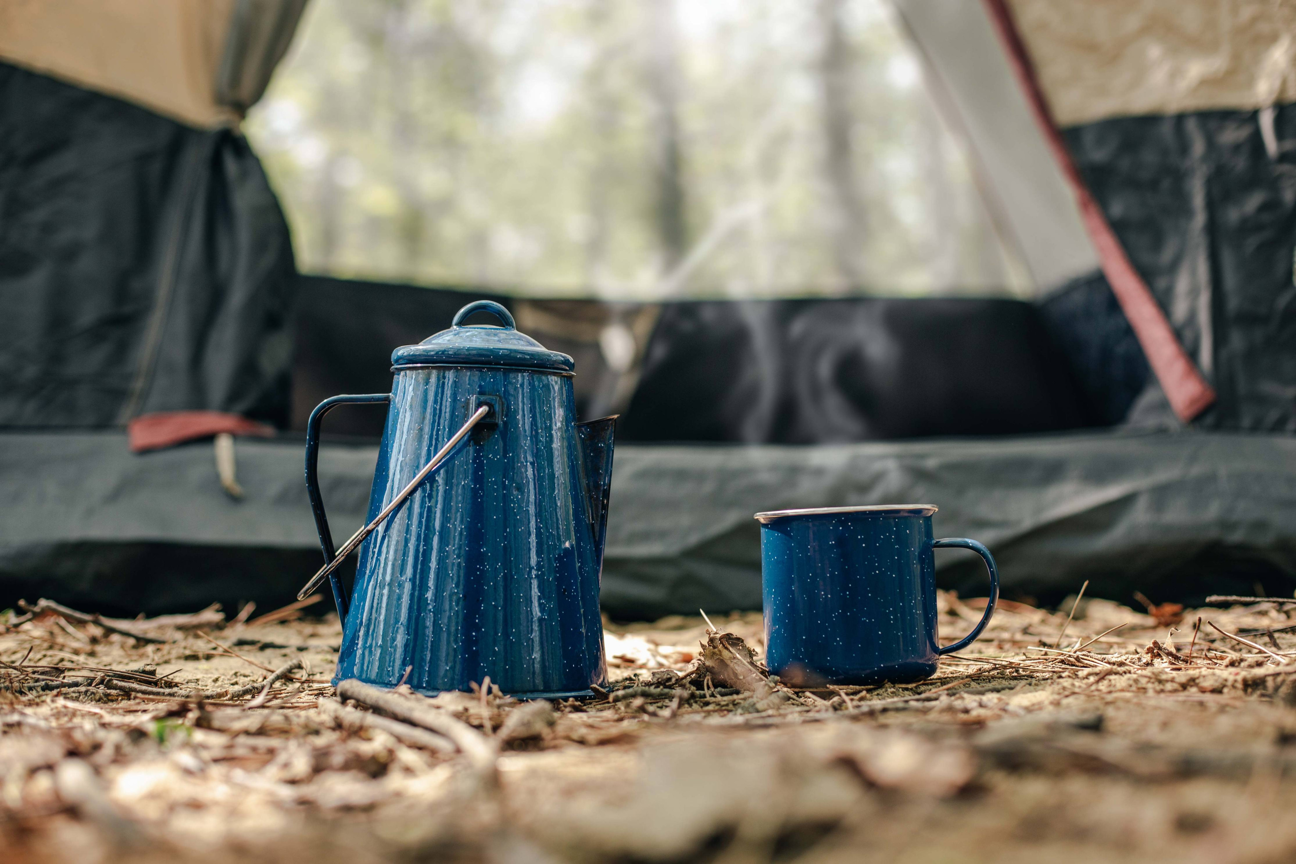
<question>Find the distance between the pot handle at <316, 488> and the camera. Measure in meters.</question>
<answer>0.649</answer>
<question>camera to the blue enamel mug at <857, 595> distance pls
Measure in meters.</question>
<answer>0.613</answer>
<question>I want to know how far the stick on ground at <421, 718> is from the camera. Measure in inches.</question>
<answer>19.5</answer>
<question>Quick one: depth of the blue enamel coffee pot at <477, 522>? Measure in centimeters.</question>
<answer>59.3</answer>
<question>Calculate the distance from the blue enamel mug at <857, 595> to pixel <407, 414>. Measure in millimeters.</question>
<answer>262</answer>
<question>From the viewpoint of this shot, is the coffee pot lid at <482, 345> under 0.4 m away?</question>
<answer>No.</answer>
